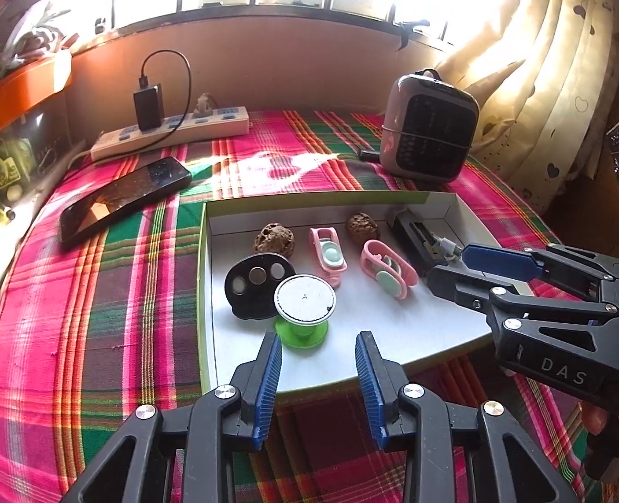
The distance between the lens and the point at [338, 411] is 13.3 centimetres.
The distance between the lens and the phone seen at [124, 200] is 22.5 centimetres.
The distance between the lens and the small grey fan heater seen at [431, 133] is 27.1 centimetres.
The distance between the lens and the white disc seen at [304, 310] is 13.9 centimetres.
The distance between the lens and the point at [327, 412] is 13.2 centimetres.
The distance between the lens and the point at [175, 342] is 15.0 centimetres.
